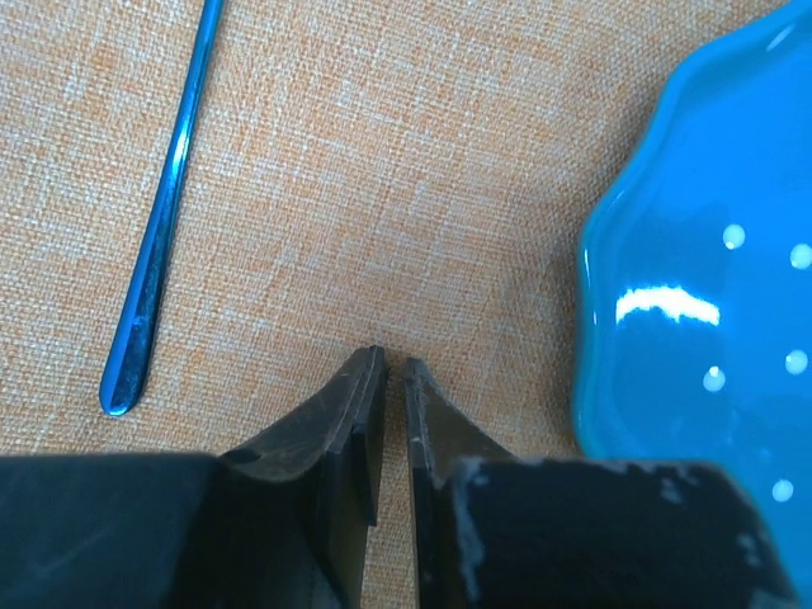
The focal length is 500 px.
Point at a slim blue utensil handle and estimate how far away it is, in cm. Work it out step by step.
Position in the image: (159, 241)
Opposite edges: (113, 417), (209, 67)
Apparent span = √((209 - 113)² + (417 - 67)²) = 363 px
True span ≈ 10.2 cm
Distance = focal length × true span / apparent span = 500 × 10.2 / 363 = 14.0 cm
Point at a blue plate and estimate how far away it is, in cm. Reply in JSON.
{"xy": [698, 254], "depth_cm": 14.5}
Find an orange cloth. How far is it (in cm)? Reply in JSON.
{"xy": [381, 190], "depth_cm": 14.3}
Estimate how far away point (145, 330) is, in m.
0.140
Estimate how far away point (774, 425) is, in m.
0.154
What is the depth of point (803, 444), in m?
0.154
